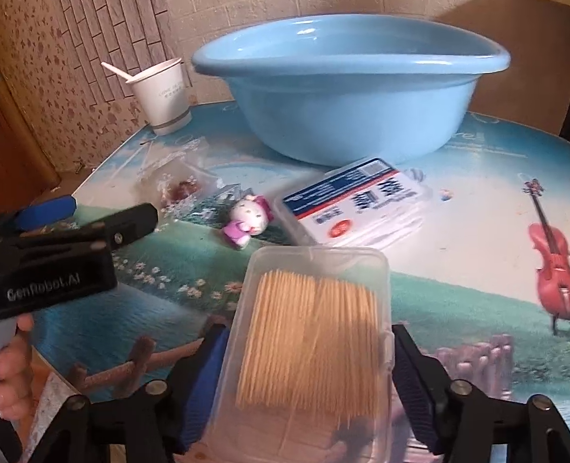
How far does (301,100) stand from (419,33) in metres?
0.215

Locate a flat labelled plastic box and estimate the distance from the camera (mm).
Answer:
(355, 209), 147 mm

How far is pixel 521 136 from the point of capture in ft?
0.738

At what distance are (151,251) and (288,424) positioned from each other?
14.8 centimetres

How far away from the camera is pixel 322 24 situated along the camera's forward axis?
284 millimetres

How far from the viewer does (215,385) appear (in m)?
0.087

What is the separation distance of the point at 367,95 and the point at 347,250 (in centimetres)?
8.5

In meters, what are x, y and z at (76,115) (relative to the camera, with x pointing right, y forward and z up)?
(-1.071, 1.155, 0.607)

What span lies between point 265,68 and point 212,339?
0.123 m

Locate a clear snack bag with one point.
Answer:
[175, 185]

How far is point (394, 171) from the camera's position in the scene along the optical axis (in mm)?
165

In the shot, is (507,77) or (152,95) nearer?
(152,95)

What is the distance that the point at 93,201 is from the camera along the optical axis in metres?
0.264

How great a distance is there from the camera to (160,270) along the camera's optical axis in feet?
0.579

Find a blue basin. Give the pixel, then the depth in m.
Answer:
[350,83], 0.136 m

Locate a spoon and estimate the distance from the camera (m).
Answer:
(117, 71), 0.289 m

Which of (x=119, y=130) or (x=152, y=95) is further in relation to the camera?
(x=119, y=130)

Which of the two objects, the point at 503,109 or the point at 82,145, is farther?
the point at 82,145

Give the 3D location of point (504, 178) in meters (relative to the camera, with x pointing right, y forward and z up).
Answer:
(0.171, 0.184, 0.046)

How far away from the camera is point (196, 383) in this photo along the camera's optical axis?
0.076 m

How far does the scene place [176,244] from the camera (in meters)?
0.190
